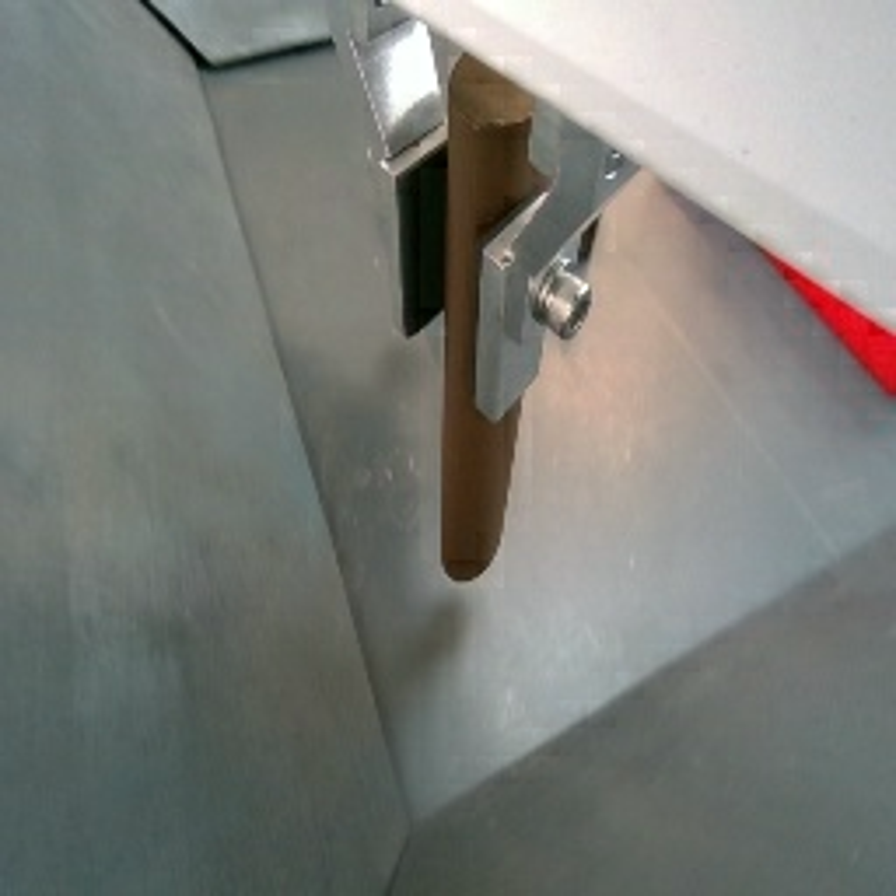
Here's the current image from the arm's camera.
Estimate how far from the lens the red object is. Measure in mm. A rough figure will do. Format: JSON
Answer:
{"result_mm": 347}
